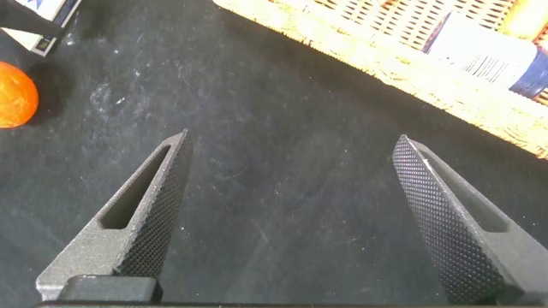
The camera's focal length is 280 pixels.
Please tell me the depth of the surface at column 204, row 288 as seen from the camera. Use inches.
Estimated at 11.1in.
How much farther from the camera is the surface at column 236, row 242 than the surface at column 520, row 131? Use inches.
2.6in more distance.
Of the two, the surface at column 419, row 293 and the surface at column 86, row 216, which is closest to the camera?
It looks like the surface at column 419, row 293 is nearer.
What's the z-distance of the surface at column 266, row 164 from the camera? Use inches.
The surface at column 266, row 164 sits about 11.0in away.
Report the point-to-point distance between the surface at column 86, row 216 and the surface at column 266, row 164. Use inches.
I'd say 8.4in.
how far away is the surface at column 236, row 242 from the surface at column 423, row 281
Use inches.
roughly 6.9in
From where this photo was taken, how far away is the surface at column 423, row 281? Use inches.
9.7in.
